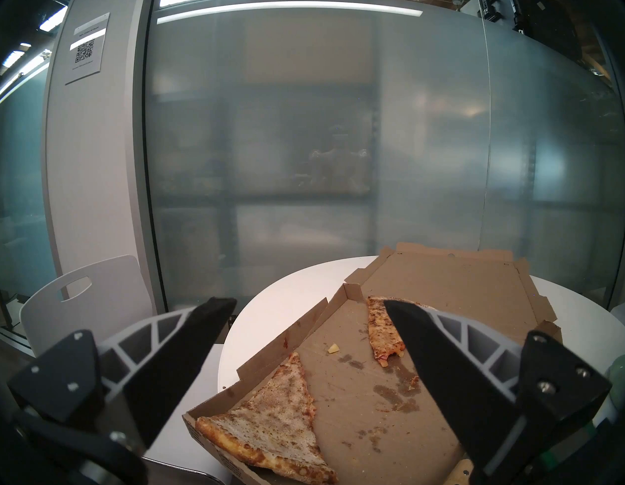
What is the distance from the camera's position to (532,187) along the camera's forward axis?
2.990ft

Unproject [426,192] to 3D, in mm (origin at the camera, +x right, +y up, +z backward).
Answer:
(450, 195, -923)

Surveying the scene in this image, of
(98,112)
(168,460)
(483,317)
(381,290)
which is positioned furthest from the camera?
(98,112)

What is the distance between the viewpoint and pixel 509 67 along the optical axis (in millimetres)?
787

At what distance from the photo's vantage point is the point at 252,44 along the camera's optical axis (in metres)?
0.778

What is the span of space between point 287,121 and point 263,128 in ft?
0.295

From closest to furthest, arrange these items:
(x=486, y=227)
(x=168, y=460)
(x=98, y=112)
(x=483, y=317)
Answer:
(x=168, y=460) → (x=483, y=317) → (x=98, y=112) → (x=486, y=227)

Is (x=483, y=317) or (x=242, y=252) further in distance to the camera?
(x=242, y=252)

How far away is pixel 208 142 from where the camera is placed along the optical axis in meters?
0.861

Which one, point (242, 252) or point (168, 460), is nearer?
point (168, 460)

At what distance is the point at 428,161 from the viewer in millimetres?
893

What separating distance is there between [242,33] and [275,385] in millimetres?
1079

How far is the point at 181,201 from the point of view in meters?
0.912

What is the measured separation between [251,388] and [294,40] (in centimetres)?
103.8

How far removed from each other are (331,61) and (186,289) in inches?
42.23

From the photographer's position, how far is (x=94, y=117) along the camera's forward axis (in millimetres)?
738

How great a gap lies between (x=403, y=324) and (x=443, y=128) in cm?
101.2

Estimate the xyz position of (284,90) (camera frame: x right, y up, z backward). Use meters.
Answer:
(-0.099, 0.547, -0.824)

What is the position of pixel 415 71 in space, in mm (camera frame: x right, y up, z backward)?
(384, 636, -809)

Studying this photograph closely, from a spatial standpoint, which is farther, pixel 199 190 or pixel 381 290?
pixel 199 190

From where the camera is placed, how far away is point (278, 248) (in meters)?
0.976

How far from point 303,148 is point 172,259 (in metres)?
0.701

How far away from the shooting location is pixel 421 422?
256 millimetres
